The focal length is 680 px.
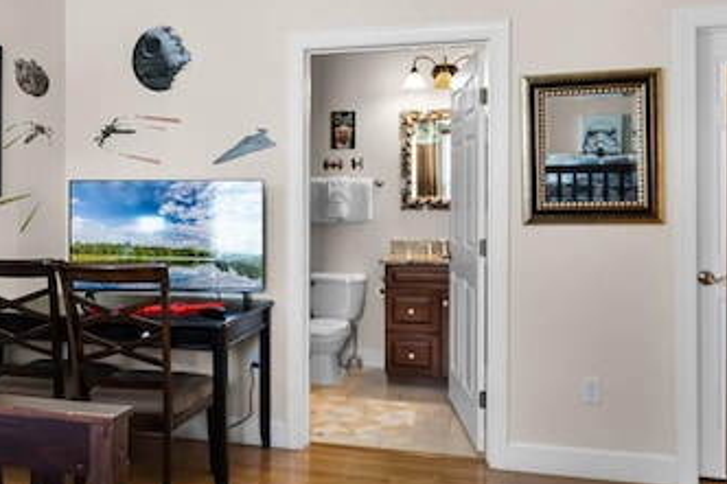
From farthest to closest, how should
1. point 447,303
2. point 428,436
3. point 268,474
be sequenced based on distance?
point 447,303
point 428,436
point 268,474

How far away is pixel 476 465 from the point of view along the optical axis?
3167mm

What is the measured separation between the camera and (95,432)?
1141mm

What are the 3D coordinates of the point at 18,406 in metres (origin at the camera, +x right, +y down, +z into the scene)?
(-0.63, 0.30, 1.18)

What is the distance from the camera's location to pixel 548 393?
3.11 meters

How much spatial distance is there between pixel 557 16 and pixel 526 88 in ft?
1.09

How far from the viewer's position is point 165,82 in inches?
131

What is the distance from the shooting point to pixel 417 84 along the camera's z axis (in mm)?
4748

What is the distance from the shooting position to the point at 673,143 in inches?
117

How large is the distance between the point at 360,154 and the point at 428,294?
119cm

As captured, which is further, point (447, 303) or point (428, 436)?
point (447, 303)

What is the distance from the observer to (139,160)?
338 centimetres

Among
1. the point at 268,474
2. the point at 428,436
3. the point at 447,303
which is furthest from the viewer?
the point at 447,303

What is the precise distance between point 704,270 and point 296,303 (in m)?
1.79

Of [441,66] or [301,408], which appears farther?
[441,66]

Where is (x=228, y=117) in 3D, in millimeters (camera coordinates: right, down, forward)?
(-677, -622, 3297)

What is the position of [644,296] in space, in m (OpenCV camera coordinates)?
(1.18, 0.23, 3.02)

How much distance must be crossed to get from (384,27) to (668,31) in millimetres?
1194

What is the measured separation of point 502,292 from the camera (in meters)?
3.12

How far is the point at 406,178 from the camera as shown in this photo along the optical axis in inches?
195

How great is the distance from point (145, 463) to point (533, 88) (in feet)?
7.91

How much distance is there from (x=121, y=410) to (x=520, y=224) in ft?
7.40

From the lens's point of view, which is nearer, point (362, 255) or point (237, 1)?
point (237, 1)
